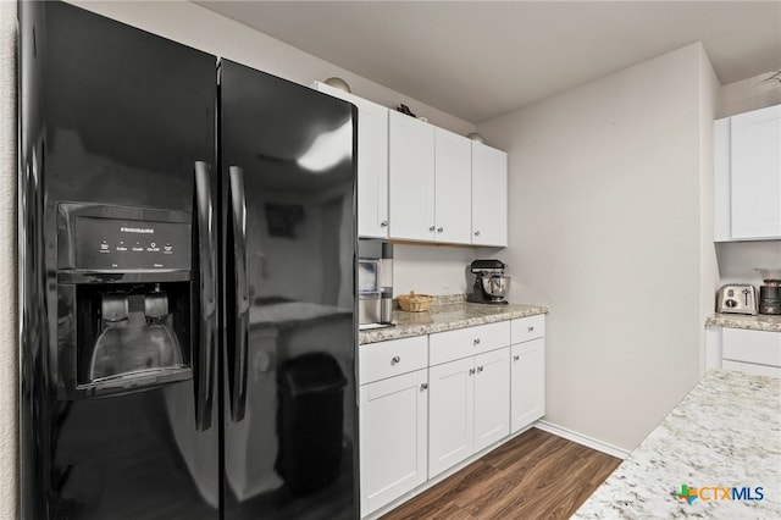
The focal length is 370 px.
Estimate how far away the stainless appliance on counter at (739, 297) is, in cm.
231.1
